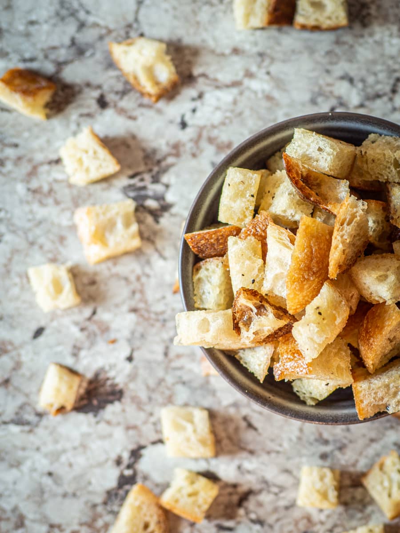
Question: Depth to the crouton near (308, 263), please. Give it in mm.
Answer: 208

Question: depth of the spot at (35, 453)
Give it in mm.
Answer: 297

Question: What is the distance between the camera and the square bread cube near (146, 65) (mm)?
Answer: 278

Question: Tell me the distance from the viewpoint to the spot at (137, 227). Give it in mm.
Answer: 284

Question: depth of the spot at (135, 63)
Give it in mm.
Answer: 279

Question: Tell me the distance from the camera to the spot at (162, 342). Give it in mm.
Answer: 289

